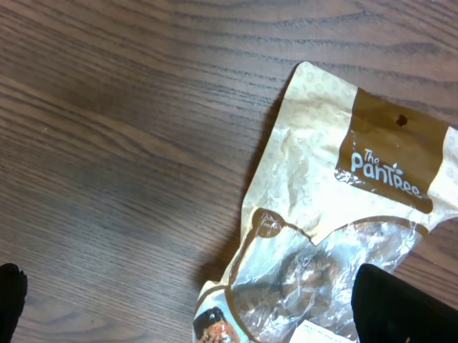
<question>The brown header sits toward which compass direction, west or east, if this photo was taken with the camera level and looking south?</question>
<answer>west</answer>
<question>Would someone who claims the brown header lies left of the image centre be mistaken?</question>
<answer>yes</answer>
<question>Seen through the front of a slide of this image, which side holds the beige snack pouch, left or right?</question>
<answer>right</answer>
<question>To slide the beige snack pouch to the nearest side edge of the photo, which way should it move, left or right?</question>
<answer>right</answer>
